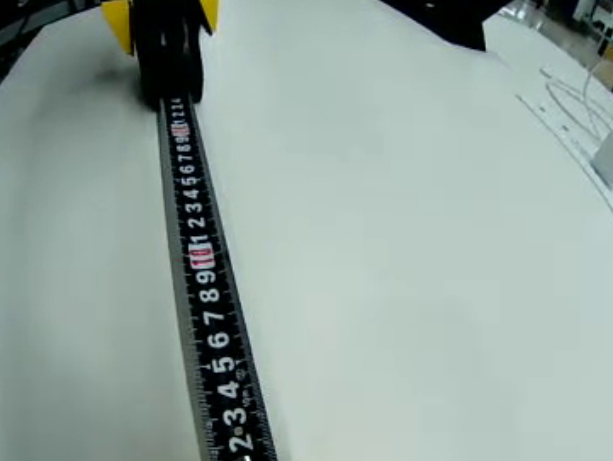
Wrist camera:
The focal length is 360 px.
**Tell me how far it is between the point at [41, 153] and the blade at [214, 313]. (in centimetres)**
about 19.3 cm

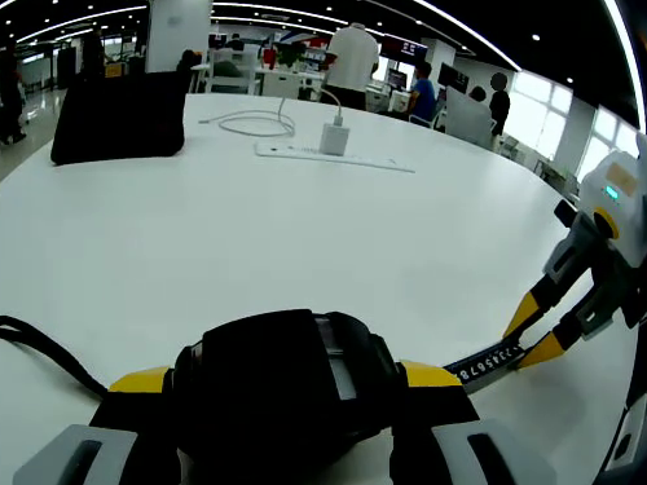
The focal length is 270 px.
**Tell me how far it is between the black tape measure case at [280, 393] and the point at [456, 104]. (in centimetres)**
about 168.9 cm

